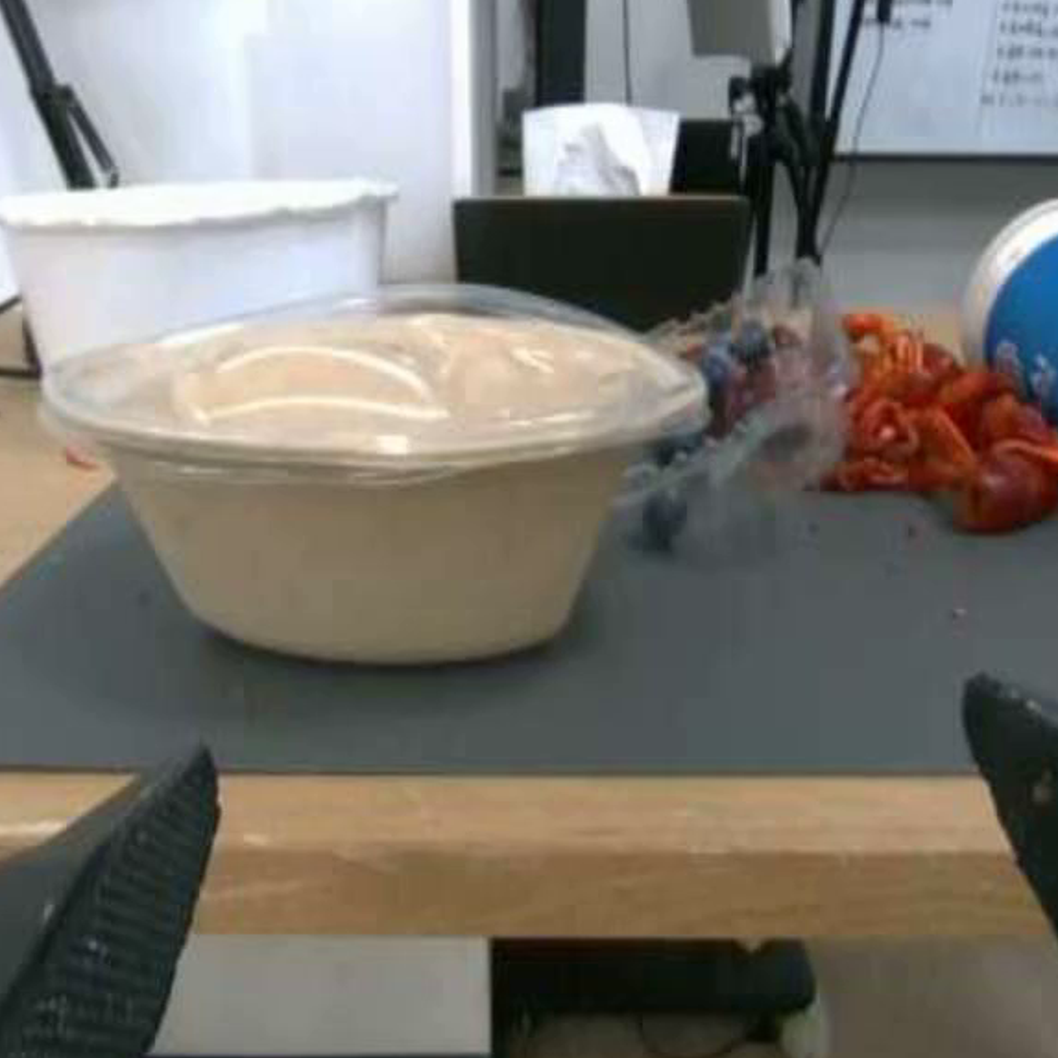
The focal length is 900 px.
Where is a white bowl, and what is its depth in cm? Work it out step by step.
Pixel: (150, 259)
Edges: (20, 283), (393, 194)
Size in the image = sqrt((393 - 20)**2 + (283 - 194)**2) = 383 px
Actual size ~ 19.9 cm
Distance = focal length * actual size / size in the image = 900 * 19.9 / 383 = 46.8 cm
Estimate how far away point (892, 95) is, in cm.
229.2
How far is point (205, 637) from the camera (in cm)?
31.0
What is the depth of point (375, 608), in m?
0.269
